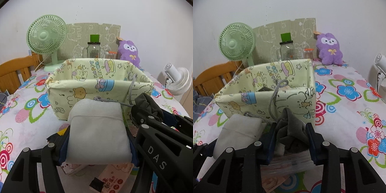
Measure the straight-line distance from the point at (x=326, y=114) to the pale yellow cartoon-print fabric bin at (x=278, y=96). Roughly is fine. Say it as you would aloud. Thirteen centimetres.
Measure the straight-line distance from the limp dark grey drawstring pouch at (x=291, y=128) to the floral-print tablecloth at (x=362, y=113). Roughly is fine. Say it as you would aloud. Nineteen centimetres.
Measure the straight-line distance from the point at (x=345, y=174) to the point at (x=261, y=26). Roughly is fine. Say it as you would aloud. Seventy-two centimetres.
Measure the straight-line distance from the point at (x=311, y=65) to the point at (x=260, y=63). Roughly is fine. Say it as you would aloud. Fifty-six centimetres.
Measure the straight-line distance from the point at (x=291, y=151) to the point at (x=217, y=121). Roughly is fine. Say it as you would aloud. Twenty-eight centimetres.
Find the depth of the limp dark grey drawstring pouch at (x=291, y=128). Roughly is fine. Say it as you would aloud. Nine centimetres.
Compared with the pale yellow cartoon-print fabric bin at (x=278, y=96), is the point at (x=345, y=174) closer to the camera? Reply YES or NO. YES.
